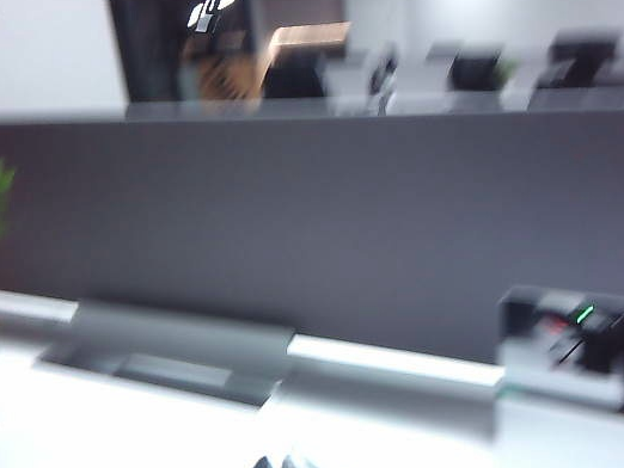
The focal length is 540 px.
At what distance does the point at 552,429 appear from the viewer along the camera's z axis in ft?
1.23

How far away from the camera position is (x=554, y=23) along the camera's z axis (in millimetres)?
3918

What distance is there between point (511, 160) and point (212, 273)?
429mm

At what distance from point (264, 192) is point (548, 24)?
13.002 feet

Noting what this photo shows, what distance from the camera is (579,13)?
383.3 cm

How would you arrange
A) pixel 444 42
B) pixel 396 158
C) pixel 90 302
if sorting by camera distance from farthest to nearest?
pixel 444 42
pixel 90 302
pixel 396 158

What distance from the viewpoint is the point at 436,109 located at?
0.59 meters

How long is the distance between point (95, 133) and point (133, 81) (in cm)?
312.2

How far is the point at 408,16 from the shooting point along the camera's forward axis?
4.28 m

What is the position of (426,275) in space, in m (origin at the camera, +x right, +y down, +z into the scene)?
(0.137, 0.050, 0.648)

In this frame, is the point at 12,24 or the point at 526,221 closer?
the point at 526,221

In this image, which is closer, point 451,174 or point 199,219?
point 451,174

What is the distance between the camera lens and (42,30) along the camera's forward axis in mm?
2994

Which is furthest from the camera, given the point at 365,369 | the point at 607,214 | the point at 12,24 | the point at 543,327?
the point at 12,24

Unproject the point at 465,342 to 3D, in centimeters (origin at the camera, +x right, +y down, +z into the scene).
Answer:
(18.8, 13.2, 65.7)

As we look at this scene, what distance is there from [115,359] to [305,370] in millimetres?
278

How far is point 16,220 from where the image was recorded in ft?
2.94

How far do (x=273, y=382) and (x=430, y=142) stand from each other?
0.36 metres

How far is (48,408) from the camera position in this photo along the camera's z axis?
681mm

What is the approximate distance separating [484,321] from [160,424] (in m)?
0.40

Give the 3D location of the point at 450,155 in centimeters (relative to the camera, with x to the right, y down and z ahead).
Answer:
(15.1, -8.6, 59.3)

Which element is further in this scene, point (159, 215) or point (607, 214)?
point (159, 215)

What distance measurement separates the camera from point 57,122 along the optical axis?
793 millimetres
